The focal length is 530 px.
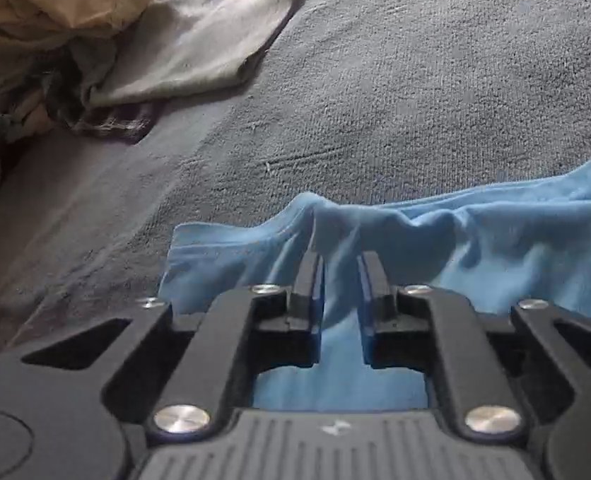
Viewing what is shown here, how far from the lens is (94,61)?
0.587 metres

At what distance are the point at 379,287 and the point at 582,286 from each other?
0.103 meters

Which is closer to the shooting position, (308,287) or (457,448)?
(457,448)

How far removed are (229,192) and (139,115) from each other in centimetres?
20.2

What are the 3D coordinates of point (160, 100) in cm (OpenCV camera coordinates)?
(-12.9, -12.8, 47.7)

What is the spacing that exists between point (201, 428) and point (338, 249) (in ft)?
0.571

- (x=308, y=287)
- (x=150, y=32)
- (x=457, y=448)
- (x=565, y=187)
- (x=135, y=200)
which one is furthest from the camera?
(x=150, y=32)

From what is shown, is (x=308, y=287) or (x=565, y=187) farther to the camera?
(x=565, y=187)

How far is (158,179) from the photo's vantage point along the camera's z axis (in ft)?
1.275

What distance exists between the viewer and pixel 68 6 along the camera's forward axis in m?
0.530

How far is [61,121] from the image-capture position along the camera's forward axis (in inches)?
23.31

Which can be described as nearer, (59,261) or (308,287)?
(308,287)

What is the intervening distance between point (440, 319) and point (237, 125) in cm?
30.8

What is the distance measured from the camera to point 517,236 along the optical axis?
189 millimetres

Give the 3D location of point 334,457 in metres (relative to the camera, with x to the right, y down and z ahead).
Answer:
(0.004, 0.025, 0.056)

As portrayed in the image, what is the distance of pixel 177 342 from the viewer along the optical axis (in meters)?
0.088

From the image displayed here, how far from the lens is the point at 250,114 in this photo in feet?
1.223

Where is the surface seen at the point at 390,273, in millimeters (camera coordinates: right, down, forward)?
(38, 14, 214)

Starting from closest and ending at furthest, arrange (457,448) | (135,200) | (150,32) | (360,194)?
(457,448), (360,194), (135,200), (150,32)

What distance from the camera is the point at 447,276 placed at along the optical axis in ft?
0.668

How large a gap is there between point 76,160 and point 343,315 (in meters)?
0.405

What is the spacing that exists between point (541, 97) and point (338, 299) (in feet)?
0.485

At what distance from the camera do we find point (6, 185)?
58.8 cm
